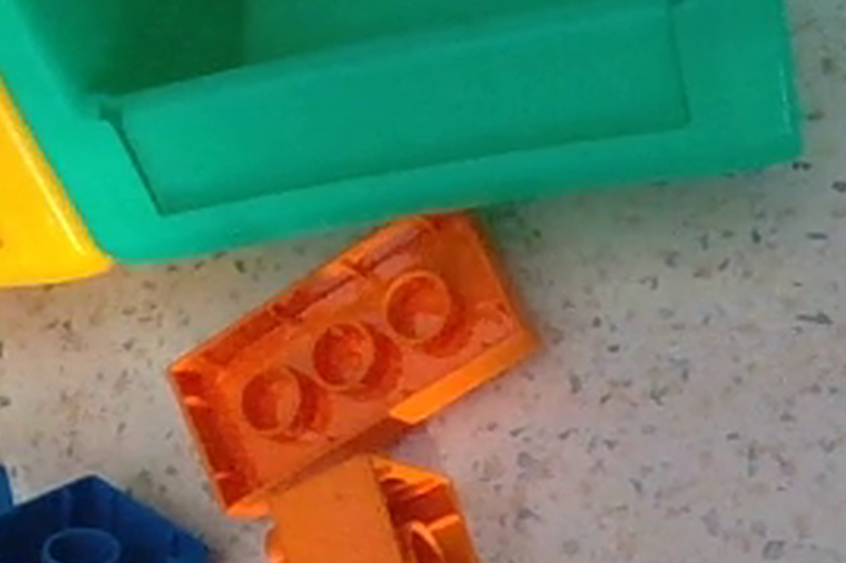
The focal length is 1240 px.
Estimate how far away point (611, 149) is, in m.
0.182
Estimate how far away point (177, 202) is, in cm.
20.3
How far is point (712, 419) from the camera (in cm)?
20.5
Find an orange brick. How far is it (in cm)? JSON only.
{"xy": [404, 325], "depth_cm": 21.8}
